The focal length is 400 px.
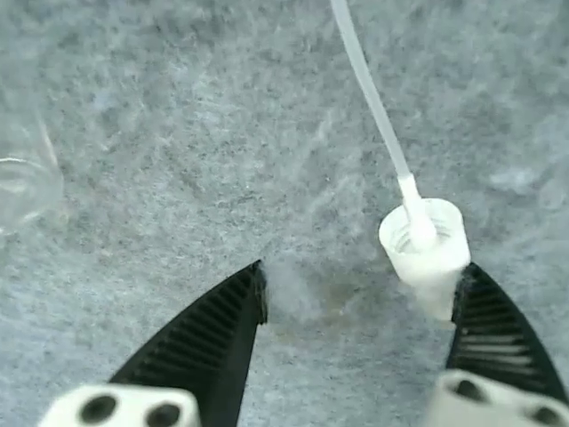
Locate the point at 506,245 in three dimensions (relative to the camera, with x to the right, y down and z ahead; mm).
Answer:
(69, 10, 126)

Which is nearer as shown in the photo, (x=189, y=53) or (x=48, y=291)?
(x=189, y=53)

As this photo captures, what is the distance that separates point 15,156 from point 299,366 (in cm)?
14.1

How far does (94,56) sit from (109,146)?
0.089 feet

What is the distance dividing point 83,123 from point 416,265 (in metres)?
0.108

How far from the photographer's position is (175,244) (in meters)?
0.146

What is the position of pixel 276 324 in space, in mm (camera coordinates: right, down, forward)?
(-4, 46, 167)

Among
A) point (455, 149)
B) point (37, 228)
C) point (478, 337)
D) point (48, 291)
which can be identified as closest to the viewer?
point (478, 337)

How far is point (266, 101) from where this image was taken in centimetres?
10.8

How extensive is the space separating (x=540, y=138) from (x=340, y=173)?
0.052 metres

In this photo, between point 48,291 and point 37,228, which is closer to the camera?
point 37,228

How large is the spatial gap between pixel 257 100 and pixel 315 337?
105 mm

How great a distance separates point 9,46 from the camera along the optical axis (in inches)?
4.31

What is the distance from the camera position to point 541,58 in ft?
0.301

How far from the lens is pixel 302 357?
0.180 meters

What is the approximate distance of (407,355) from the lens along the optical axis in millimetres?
169

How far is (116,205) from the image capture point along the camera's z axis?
139mm

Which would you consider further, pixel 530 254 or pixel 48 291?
pixel 48 291

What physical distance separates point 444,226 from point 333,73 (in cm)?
5.3

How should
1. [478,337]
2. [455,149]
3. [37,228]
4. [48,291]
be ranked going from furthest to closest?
[48,291], [37,228], [455,149], [478,337]

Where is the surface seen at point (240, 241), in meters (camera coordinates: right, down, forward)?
(-0.015, 0.010, 0.141)

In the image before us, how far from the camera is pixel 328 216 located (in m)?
0.129

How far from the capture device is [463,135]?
10.6 cm
